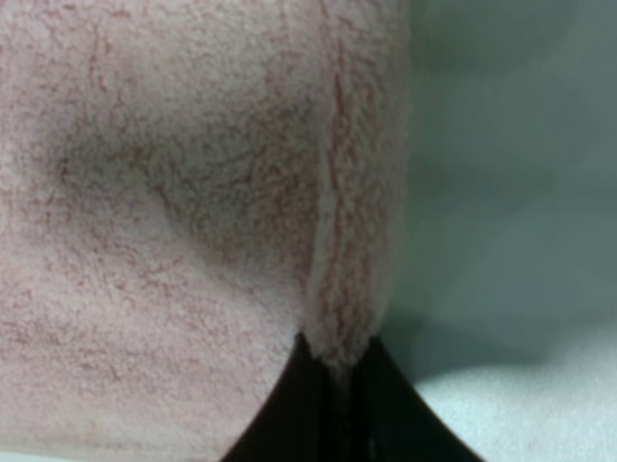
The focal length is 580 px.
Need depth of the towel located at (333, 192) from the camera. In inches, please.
Around 4.0 inches

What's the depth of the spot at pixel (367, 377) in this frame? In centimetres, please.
Around 10.0 centimetres

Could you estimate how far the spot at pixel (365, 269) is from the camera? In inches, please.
Around 4.1 inches

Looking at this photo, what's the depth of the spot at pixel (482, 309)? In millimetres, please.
Around 105 millimetres

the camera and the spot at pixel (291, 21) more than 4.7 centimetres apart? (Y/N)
Y

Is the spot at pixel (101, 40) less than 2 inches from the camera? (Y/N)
N

